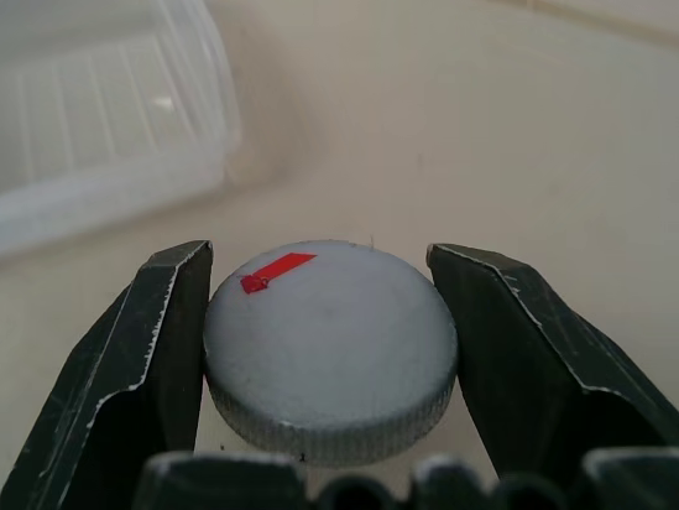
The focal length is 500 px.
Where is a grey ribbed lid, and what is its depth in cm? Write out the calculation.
Position in the image: (332, 354)
Edge pixels: (207, 353), (455, 353)
Span in the image = 455 - 207 = 248 px
Physical span: about 4.1 cm
Distance = focal length * physical span / span in the image = 500 * 4.1 / 248 = 8.3 cm
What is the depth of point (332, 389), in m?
0.074
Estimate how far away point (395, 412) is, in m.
0.071
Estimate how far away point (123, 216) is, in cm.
14.2
